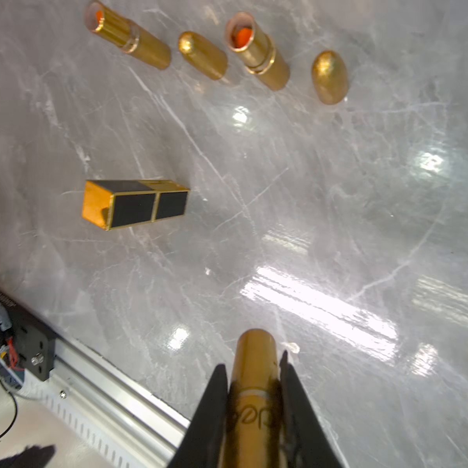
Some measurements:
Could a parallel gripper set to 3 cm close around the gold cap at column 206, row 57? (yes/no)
Yes
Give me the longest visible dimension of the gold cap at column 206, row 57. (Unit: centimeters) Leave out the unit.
3.7
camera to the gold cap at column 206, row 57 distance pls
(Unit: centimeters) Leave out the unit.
17.2
